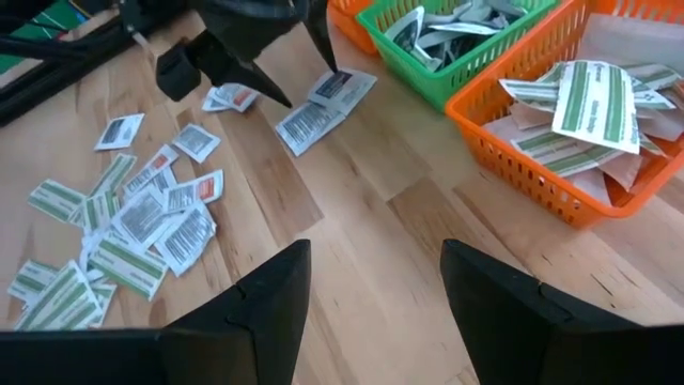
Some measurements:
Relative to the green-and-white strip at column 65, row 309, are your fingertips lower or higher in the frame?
higher
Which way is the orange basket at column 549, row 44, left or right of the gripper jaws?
right
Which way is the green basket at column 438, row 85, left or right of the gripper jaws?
right
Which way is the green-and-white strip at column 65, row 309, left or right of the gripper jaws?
left
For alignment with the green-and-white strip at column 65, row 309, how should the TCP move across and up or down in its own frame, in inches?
10.0 inches left, 5.6 inches down
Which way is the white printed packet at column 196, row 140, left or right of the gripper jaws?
left
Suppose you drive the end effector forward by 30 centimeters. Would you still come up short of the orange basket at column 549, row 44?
no
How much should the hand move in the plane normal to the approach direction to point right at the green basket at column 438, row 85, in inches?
2.0 inches right, 1.6 inches up
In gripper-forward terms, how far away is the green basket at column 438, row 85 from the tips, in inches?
about 6.0 inches
